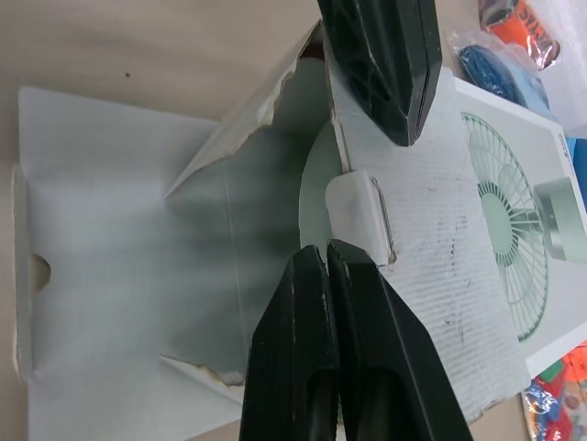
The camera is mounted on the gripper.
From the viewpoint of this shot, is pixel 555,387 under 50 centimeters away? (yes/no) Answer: Yes
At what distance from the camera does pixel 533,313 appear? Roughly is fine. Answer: Pixel 533,313 sits about 16 centimeters away.
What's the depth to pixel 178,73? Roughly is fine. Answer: It's roughly 17 centimeters from the lens.
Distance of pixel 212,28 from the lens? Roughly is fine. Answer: Depth: 19 centimeters.
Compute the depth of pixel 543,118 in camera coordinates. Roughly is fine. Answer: It's roughly 24 centimeters from the lens.
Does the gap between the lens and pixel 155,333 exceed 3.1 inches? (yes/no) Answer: Yes
